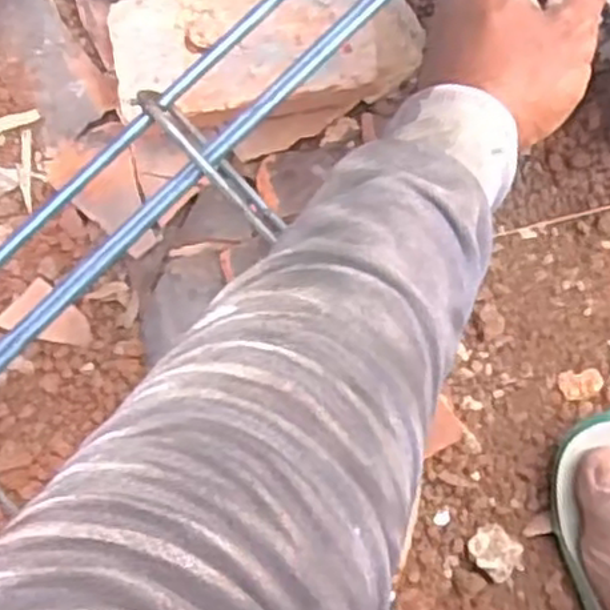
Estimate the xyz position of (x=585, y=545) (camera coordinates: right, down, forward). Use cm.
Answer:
(17.8, 15.3, 57.1)

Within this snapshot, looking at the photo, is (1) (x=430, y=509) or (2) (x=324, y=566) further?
(1) (x=430, y=509)

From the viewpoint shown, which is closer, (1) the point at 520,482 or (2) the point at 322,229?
(2) the point at 322,229

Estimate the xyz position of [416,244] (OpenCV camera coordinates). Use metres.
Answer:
(0.043, -0.024, 0.340)

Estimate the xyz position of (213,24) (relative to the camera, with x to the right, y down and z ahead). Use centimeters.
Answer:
(-5.6, -17.3, 53.1)

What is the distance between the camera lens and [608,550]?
1.818 feet

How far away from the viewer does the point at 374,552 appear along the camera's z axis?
0.28 metres

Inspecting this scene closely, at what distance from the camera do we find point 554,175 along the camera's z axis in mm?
597

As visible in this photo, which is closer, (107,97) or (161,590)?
(161,590)

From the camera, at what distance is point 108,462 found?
9.97 inches

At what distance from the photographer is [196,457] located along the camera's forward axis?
9.92 inches

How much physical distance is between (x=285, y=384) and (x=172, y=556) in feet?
0.22

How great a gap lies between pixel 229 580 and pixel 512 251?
0.41 metres

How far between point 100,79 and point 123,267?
0.13 metres

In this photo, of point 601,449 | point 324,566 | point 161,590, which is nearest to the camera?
point 161,590

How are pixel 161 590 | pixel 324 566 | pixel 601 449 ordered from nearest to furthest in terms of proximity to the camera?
pixel 161 590
pixel 324 566
pixel 601 449

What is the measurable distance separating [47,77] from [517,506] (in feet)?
1.41

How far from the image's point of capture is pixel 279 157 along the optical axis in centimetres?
58.8

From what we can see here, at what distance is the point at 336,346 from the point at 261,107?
0.669 ft

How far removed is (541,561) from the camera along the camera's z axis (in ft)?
2.01

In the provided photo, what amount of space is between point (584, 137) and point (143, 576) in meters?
0.47

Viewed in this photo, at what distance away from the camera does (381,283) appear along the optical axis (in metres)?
0.32

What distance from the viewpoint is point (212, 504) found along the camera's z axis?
0.25 m
